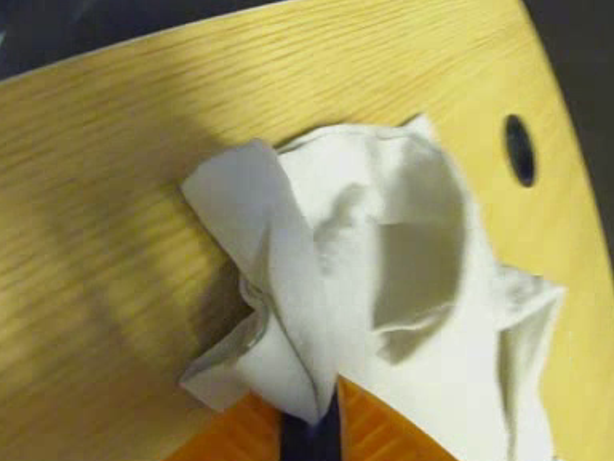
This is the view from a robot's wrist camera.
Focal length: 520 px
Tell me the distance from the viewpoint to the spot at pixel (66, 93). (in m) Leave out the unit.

0.140

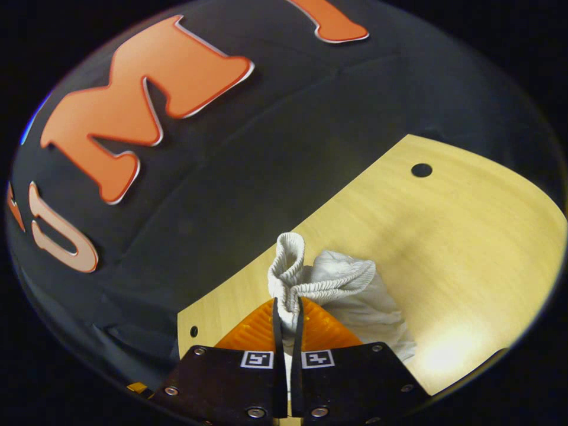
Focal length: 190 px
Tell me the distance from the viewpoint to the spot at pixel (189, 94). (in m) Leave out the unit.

0.304

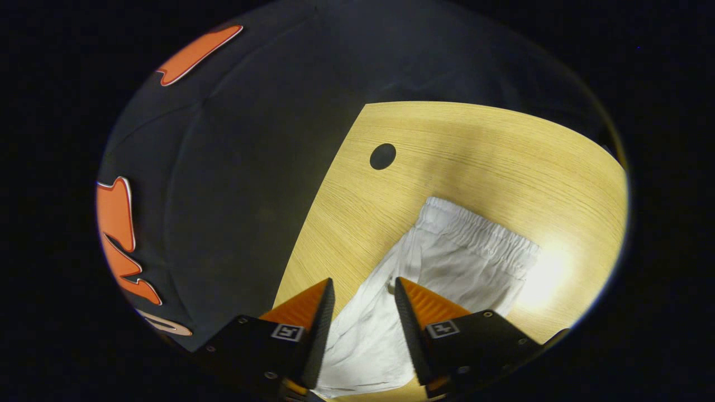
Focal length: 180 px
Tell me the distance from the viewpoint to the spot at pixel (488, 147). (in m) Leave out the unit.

0.183

